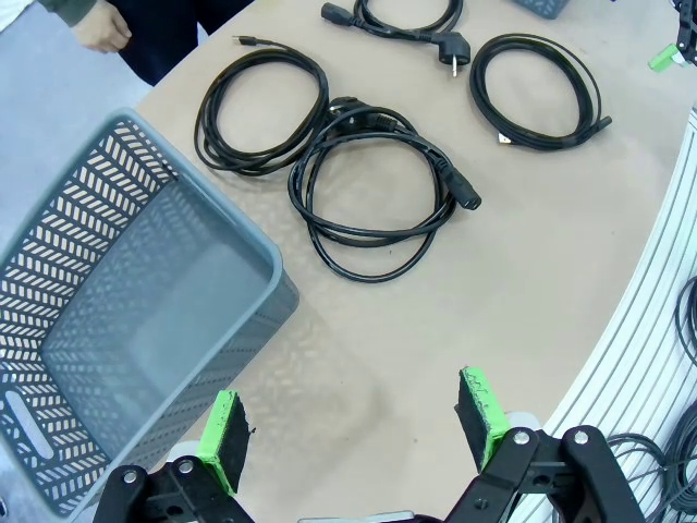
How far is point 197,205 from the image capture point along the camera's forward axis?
386mm

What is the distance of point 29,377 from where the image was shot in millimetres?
319

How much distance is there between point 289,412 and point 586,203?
37.0 cm

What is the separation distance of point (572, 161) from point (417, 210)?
0.627 feet

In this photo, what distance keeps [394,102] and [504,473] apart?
0.395 m

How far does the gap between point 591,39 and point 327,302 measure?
51.0 cm

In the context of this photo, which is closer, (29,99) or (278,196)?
(278,196)

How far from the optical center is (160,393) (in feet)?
1.143

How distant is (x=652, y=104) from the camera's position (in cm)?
38.9

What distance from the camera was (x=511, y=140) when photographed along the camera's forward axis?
37.7 cm

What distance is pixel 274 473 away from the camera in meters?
0.330

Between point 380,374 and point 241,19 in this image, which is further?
point 241,19

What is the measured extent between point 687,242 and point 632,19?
38.5cm

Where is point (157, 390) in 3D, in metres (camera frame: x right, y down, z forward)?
(-0.190, 0.123, 0.349)

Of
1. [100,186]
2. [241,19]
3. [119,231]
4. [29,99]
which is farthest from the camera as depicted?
[29,99]

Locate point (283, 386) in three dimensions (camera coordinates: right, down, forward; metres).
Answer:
(-0.059, 0.109, 0.348)

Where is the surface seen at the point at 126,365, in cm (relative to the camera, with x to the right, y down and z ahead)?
(-22.9, 10.2, 35.6)

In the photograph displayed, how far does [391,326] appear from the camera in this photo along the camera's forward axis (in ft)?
1.160

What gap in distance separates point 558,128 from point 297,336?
363 mm

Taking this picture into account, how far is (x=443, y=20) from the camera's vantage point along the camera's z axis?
0.415m

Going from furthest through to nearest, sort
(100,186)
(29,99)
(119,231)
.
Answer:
(29,99) → (119,231) → (100,186)

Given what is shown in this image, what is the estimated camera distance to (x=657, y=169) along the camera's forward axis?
1.214ft

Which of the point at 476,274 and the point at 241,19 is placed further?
the point at 241,19
